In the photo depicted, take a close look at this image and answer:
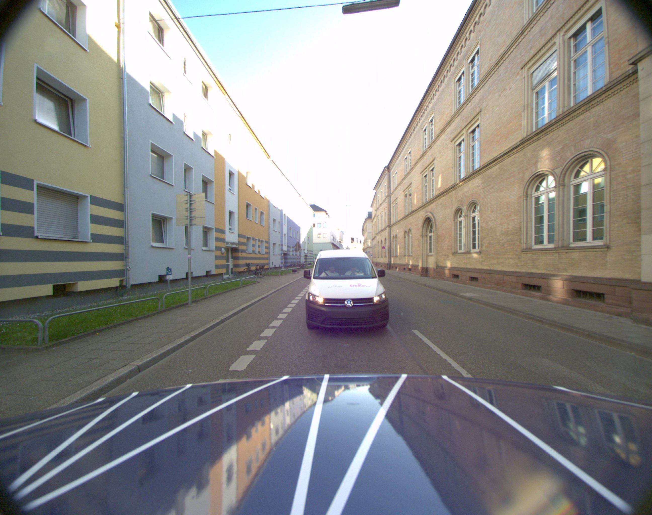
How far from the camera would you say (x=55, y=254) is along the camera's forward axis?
5.87 m

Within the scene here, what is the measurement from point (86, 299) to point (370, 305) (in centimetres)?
830

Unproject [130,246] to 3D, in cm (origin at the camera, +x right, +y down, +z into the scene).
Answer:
(-697, -49, 810)

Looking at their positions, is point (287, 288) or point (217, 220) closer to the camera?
point (287, 288)

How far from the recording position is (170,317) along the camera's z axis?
6.24 m

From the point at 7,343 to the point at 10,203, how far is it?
3.14 metres

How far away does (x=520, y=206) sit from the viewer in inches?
351

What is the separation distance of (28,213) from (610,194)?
1426 centimetres

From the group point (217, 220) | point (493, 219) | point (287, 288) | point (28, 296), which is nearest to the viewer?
point (28, 296)

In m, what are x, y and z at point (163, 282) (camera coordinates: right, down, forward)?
(-7.01, 0.95, 9.79)

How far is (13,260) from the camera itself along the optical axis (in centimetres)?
506

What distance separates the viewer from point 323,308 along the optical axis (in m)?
4.34

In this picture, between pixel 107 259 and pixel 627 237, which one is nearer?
pixel 627 237

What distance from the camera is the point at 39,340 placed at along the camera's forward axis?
407 centimetres

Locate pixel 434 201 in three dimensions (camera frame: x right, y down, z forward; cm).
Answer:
(785, -432, 1678)

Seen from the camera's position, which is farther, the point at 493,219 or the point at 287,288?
the point at 287,288

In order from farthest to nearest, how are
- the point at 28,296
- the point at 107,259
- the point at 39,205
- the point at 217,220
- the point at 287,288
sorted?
the point at 217,220
the point at 287,288
the point at 107,259
the point at 39,205
the point at 28,296

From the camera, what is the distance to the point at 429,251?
62.7ft

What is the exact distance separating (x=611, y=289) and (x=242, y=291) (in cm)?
1245

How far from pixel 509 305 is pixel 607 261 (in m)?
2.61

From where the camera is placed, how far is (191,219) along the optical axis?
7064mm

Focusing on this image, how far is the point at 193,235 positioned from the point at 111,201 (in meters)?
4.24

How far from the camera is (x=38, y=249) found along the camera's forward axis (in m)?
5.54
